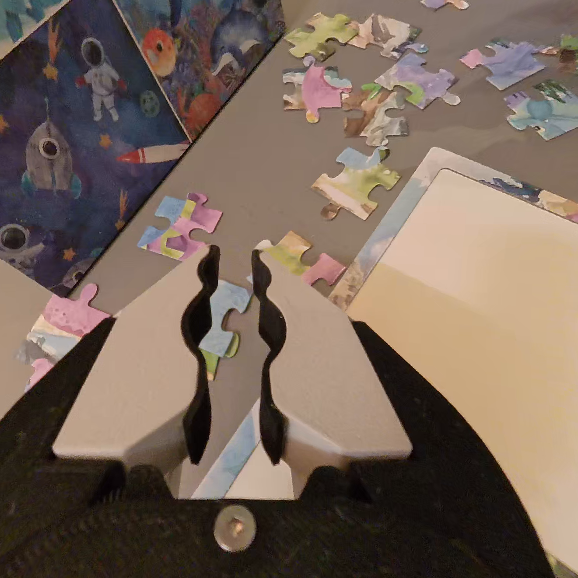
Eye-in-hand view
1. Tell me how far into the scene the white puzzle tray at (503, 322) sits, measured from the camera.
Options: 222 millimetres | 157 millimetres | 445 millimetres | 314 millimetres
222 millimetres
2. Camera distance of the point at (8, 405)?
Options: 285 millimetres | 189 millimetres
189 millimetres
3. how far past the point at (28, 350) is the point at (204, 153), depth-wise
Options: 121 millimetres | 65 millimetres
65 millimetres
4. Tell me the distance from the viewpoint to the point at (141, 104).
Options: 415 millimetres | 220 millimetres | 782 millimetres
220 millimetres
